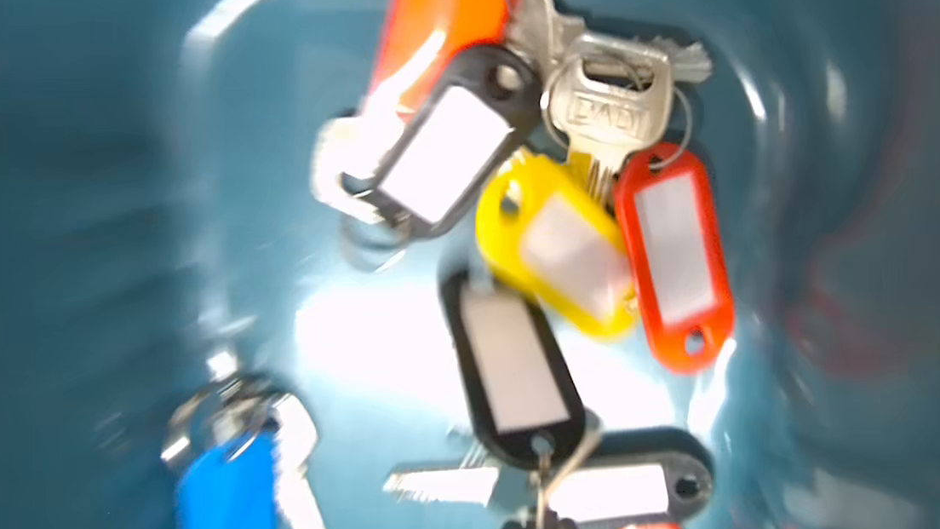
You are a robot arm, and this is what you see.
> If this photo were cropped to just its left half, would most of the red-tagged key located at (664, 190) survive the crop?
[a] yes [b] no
b
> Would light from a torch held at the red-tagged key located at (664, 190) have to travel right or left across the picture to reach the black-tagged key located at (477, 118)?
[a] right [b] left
b
